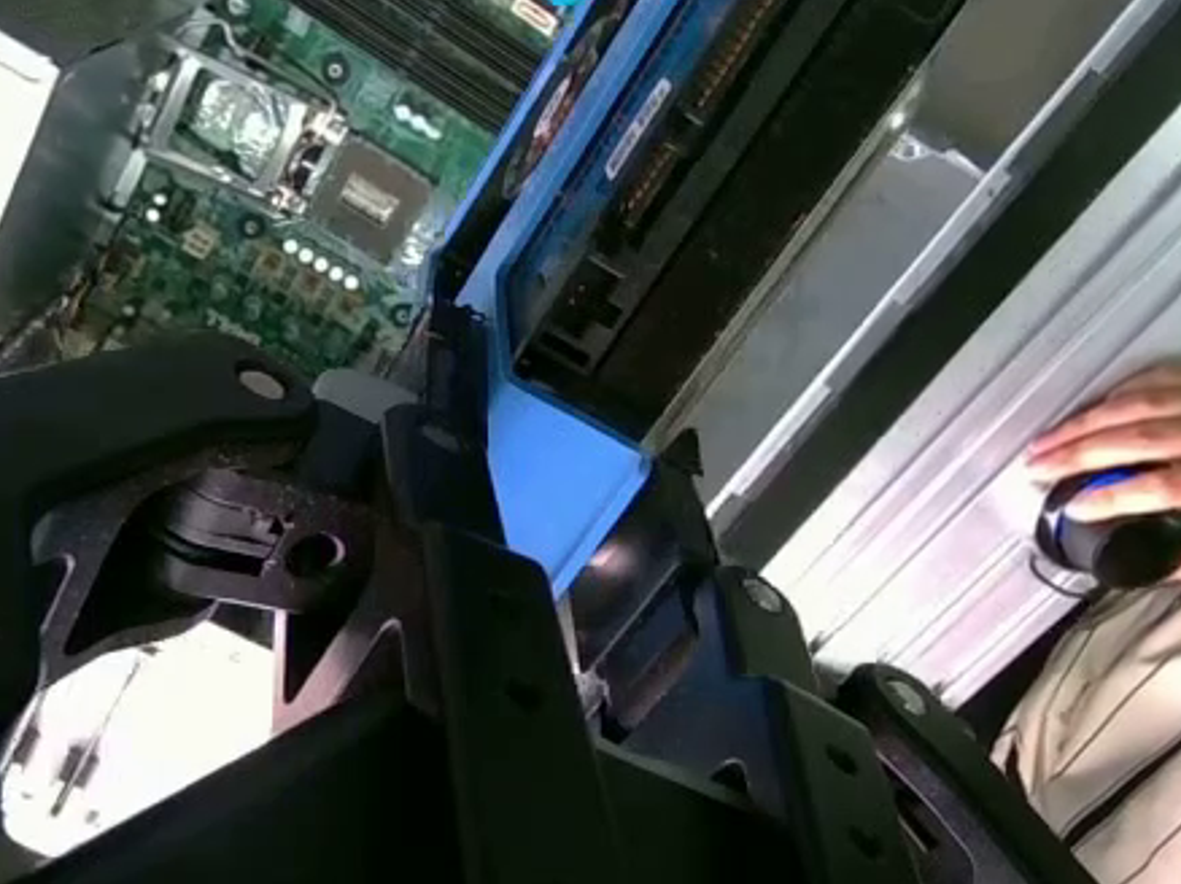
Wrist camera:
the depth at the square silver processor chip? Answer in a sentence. The square silver processor chip has a depth from the camera of 44.1 centimetres.
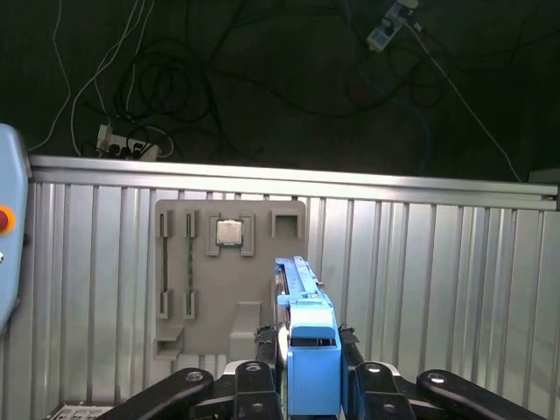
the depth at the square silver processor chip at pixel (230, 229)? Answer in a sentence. The square silver processor chip at pixel (230, 229) has a depth from the camera of 46.5 centimetres.
